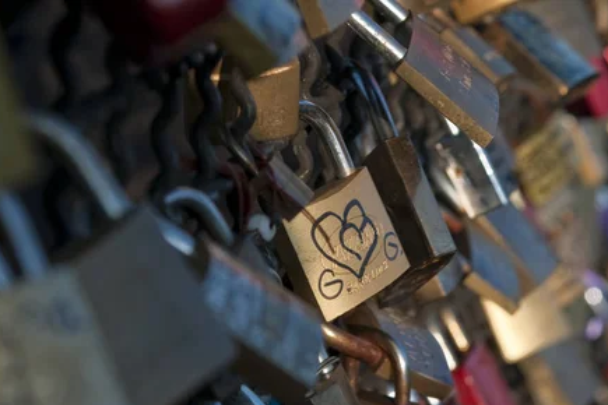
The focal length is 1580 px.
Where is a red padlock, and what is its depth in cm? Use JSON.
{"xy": [477, 383], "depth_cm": 62.5}
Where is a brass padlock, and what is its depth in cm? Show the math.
Location: (404, 196)
Opposite edges: (368, 73), (426, 280)
Apparent size = √((426 − 368)² + (280 − 73)²) = 215 px
Physical size ≈ 6.9 cm
Distance = focal length × physical size / apparent size = 1580 × 6.9 / 215 = 50.7 cm
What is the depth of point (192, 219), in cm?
45.0
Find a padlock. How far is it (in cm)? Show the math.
Location: (144, 300)
Opposite edges: (55, 116), (186, 393)
Apparent size = √((186 − 55)² + (393 − 116)²) = 306 px
Physical size ≈ 7.0 cm
Distance = focal length × physical size / apparent size = 1580 × 7.0 / 306 = 36.1 cm
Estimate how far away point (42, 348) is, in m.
0.350
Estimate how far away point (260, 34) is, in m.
0.410
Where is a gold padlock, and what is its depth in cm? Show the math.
Location: (341, 232)
Opposite edges: (319, 106), (347, 310)
Apparent size = √((347 − 319)² + (310 − 106)²) = 206 px
Physical size ≈ 6.3 cm
Distance = focal length × physical size / apparent size = 1580 × 6.3 / 206 = 48.3 cm
